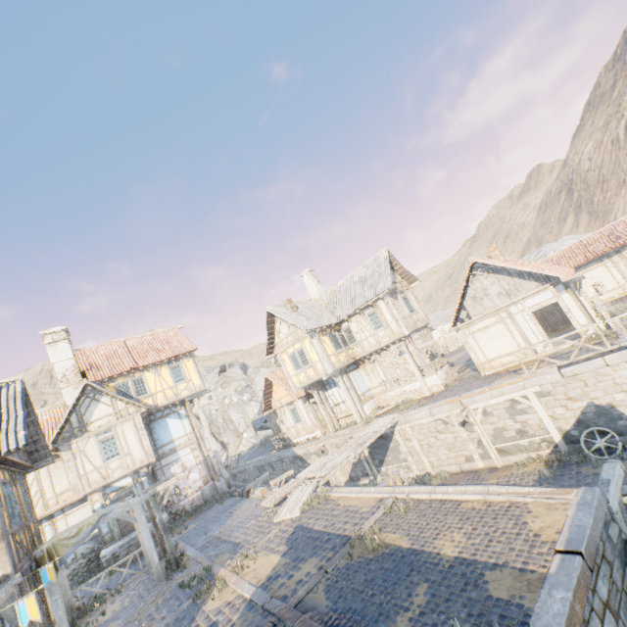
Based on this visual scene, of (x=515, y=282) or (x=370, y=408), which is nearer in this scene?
(x=515, y=282)

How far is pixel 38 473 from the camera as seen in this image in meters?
17.4

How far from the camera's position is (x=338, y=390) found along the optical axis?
23047 mm

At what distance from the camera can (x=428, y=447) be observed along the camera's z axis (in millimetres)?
16859

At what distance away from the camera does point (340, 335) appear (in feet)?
75.2

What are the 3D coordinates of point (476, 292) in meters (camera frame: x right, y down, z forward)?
(9.03, -1.17, 17.36)

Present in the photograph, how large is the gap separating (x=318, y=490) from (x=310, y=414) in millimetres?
12584

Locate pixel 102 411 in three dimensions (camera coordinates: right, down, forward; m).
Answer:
(-12.84, 5.99, 19.06)

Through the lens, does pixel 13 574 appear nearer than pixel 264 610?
No

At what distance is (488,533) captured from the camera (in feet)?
19.4

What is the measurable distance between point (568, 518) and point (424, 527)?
283 centimetres

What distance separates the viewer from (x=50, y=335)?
2100 cm

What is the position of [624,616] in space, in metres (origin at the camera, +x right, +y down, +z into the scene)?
(4.54, 4.43, 4.58)

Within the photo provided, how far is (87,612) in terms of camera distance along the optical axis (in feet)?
38.2

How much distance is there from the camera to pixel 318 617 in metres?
5.91

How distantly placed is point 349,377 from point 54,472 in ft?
60.1

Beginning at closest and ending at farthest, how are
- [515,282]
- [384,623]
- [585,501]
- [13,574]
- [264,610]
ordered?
1. [384,623]
2. [585,501]
3. [264,610]
4. [13,574]
5. [515,282]

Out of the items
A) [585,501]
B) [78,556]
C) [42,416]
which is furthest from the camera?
[42,416]

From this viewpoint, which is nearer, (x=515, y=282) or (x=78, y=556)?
(x=515, y=282)

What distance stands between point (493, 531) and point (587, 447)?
9.76 metres

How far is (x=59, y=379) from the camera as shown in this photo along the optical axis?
2027 centimetres

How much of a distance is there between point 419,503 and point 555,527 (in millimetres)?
3379

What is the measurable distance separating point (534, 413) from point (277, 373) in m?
18.2
